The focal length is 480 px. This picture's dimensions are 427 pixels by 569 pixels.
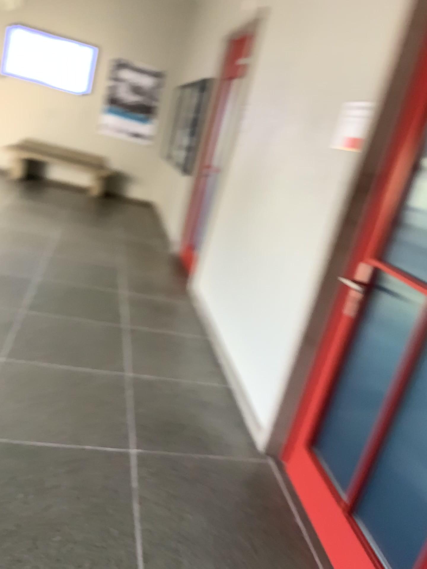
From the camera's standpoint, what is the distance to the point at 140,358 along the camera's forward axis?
3016 millimetres

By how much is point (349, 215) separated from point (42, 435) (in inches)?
64.6

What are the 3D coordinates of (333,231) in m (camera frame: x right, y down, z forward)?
(0.53, -0.23, 2.12)

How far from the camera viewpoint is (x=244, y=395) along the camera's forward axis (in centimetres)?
282

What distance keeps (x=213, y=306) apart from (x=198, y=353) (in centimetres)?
65

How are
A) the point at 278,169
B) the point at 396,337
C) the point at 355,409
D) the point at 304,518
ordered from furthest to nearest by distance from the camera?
the point at 278,169 > the point at 355,409 > the point at 304,518 > the point at 396,337

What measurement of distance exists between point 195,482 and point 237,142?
296cm

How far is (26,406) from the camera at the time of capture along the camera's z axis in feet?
7.41

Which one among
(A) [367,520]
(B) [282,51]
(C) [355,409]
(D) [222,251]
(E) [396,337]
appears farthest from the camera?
(D) [222,251]

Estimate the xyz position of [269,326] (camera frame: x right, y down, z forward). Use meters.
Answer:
(0.31, 0.25, 2.69)

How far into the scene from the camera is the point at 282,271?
268cm

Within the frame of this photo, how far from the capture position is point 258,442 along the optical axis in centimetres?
244

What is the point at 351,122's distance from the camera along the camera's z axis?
7.23 feet

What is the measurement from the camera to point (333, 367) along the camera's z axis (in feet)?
6.95

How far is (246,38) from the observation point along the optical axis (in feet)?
14.3

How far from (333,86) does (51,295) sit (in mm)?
2401

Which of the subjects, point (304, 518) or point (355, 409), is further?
point (355, 409)

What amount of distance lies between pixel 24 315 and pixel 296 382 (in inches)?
73.3

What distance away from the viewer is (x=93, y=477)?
6.37 ft

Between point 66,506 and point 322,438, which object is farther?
point 322,438

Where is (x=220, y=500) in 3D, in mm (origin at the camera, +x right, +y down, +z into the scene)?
(24, 909, 2006)

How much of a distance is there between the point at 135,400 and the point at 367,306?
50.8 inches
